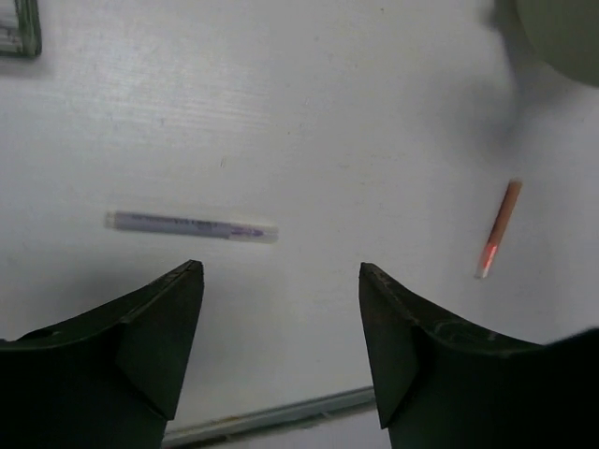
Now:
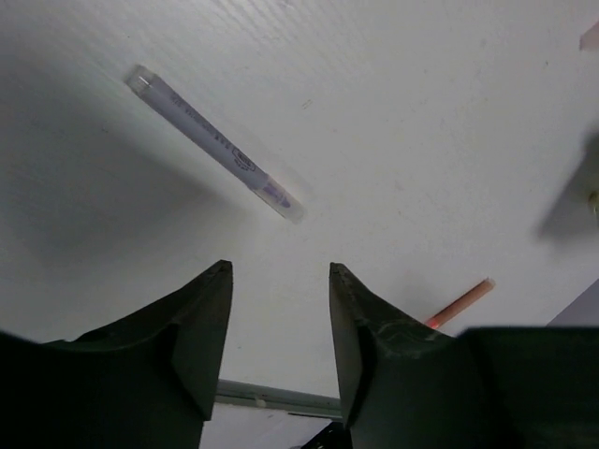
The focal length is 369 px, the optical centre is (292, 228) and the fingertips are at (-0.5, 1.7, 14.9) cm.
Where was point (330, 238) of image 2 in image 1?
[317, 236]
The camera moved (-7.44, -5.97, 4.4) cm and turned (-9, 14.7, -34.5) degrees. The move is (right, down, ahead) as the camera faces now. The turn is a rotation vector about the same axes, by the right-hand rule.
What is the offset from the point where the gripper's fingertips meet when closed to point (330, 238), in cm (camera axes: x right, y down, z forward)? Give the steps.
In image 1: (317, 236)
Lens distortion: small
With the camera's turn undone = (317, 236) rotated by (9, -14.7, 34.5) degrees = (235, 165)
Parallax in x = 235 − 330 = -95 px
Pixels from centre = 235 − 292 = -57 px
Depth = (focal length × move right − pixels from centre × move ahead) / parallax = (369 × (-7.44) − (-57) × 4.4) / (-95) = (-2745.36 − (-250.8)) / (-95) = -2494.56 / (-95) = 26.3 cm
Right of the camera = (x − centre x) × depth / focal length = (330 − 292) × 26.3 / 369 = 2.7 cm
Down from the camera = (y − centre y) × depth / focal length = (238 − 228) × 26.3 / 369 = 0.7 cm
Offset = (right, down, depth) − fingertips = (2.7, 0.7, 26.3) − (-0.5, 1.7, 14.9) = (3.2, -1.0, 11.4) cm
If I closed now, would that point be between the fingertips? no
